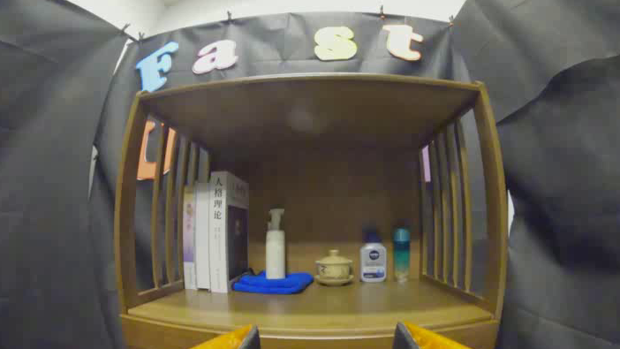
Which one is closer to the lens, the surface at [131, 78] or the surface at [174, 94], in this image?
surface at [174, 94]
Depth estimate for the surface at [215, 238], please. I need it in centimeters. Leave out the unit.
59.6
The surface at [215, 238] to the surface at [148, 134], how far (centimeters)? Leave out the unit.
102.3
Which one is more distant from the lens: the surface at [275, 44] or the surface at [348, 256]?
surface at [275, 44]
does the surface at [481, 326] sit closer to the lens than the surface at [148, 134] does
yes
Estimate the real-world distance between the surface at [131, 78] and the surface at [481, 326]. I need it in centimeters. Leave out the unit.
181.1
